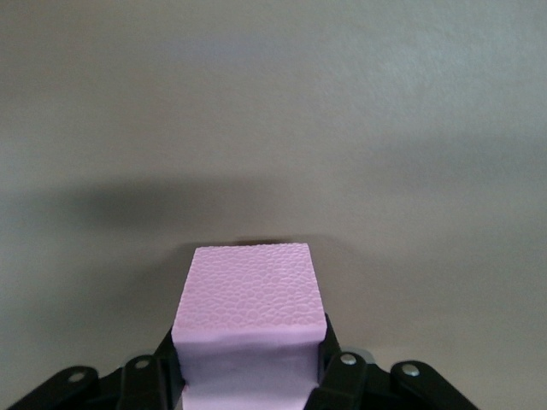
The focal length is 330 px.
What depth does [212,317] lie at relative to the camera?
0.413ft

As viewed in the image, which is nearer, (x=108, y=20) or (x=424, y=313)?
(x=108, y=20)

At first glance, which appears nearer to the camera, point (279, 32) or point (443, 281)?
point (279, 32)

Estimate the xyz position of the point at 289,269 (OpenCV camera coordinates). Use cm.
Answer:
(0.7, 3.0, 15.6)

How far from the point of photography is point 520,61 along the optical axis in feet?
0.595

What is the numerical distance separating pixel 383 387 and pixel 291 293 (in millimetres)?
49

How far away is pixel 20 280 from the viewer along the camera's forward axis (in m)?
0.220

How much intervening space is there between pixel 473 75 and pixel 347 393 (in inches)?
7.10

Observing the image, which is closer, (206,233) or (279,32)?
(279,32)

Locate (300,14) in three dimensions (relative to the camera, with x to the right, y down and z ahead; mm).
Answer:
(14, -106, 181)

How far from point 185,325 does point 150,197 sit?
0.106 m

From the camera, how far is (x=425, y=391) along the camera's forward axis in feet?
0.313

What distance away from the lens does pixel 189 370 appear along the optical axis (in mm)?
126

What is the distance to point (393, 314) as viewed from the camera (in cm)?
21.5

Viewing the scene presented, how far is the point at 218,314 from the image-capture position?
0.418 feet

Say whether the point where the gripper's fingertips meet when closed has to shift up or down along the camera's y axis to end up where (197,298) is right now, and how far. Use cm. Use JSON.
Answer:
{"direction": "up", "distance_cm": 2.2}

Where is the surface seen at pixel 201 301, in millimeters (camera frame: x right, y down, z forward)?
(-30, 39, 134)

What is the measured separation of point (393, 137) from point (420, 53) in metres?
0.047

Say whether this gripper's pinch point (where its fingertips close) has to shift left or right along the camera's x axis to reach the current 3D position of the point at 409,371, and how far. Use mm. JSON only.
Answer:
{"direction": "right", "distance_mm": 53}

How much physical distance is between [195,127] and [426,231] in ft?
0.504

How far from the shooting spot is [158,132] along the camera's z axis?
197mm

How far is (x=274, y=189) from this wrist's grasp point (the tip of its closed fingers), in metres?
0.080

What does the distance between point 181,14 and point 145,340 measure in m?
0.207

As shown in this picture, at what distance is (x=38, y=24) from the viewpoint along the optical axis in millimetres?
187

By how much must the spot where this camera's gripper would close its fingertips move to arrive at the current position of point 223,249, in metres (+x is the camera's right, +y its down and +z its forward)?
(-0.016, -0.037, 0.008)
